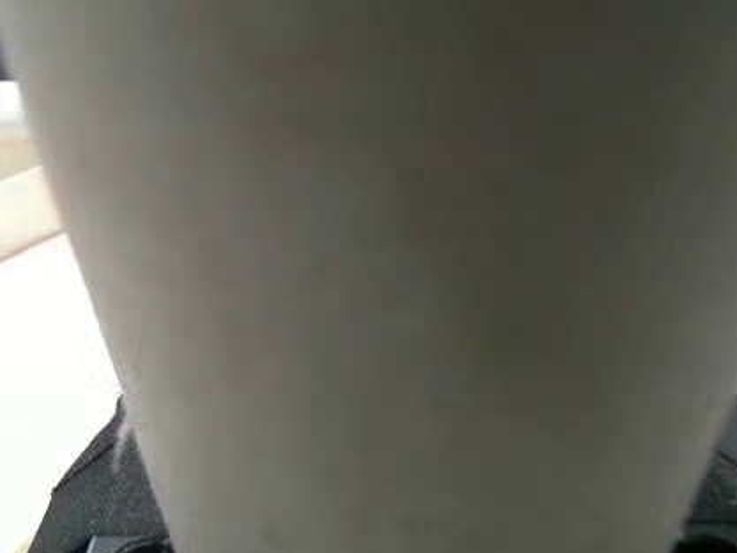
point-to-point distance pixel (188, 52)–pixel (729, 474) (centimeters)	5.9
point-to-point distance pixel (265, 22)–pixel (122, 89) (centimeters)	1.0
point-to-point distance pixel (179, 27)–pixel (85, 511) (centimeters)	4.6
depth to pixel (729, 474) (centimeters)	6.7
